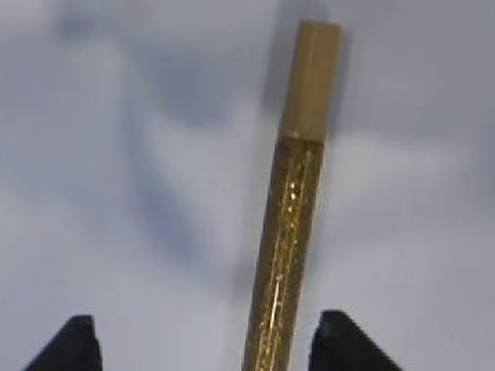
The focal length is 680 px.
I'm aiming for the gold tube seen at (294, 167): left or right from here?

Right

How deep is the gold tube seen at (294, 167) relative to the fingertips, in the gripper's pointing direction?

About 78 millimeters

